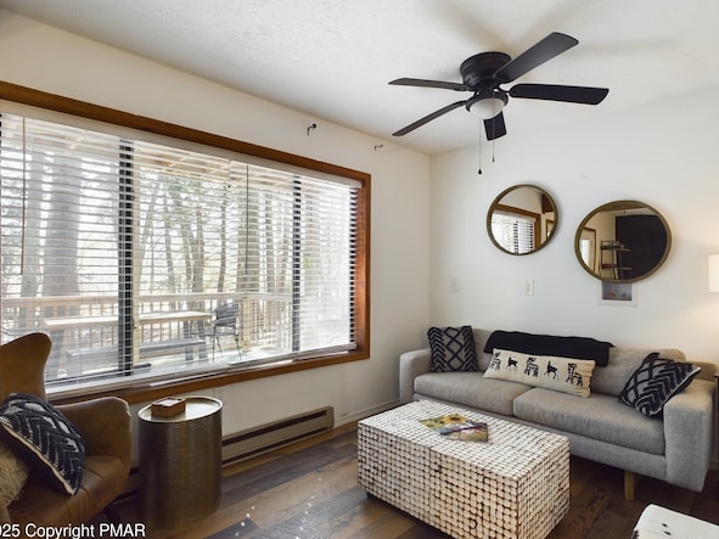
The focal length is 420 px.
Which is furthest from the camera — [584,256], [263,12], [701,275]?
[584,256]

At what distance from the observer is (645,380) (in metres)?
2.60

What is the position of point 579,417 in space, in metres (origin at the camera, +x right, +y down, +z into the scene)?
(1.35, 0.91, 2.59)

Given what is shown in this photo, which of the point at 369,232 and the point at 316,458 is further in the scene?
the point at 369,232

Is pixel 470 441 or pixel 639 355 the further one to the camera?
pixel 639 355

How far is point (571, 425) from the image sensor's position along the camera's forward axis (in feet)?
8.63

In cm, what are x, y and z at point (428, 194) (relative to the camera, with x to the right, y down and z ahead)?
(73, -80, 445)

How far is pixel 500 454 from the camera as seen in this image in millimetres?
2022

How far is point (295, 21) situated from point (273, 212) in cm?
139

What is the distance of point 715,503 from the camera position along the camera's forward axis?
2398 mm

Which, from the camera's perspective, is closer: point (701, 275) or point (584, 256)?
point (701, 275)

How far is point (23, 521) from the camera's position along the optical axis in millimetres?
1484

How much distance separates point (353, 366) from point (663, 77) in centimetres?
305

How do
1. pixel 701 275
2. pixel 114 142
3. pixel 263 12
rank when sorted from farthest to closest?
pixel 701 275 > pixel 114 142 > pixel 263 12

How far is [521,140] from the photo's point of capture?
3758 millimetres

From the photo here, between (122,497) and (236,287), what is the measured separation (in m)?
1.37

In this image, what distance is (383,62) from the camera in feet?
8.21

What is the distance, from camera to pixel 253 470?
2757 millimetres

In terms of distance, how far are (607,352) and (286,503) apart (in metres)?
2.39

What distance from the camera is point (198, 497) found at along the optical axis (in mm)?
2159

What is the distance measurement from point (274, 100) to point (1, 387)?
2345mm

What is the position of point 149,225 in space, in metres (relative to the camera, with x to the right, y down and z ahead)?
(-1.28, -0.27, 2.56)

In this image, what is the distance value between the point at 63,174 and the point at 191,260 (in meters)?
0.83
